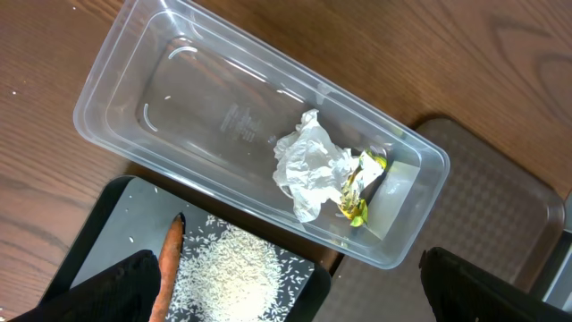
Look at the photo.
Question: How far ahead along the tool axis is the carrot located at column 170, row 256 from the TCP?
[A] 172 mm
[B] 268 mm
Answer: [A] 172 mm

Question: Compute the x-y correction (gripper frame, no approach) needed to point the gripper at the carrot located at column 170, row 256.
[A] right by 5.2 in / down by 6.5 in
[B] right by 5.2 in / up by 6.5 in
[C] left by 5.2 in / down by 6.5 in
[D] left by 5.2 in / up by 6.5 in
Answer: [C] left by 5.2 in / down by 6.5 in

